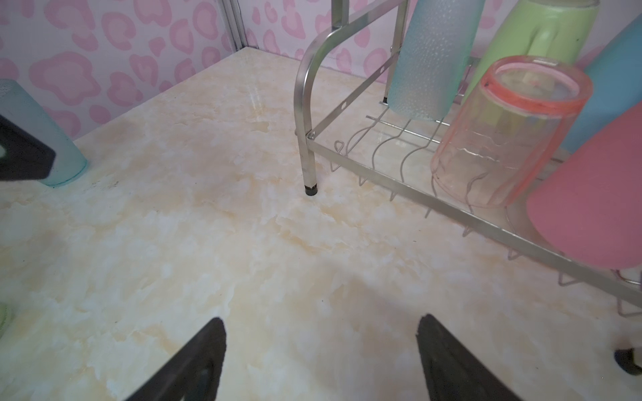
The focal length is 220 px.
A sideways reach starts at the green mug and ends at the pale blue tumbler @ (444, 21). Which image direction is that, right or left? left
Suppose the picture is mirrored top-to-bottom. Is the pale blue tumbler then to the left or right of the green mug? left
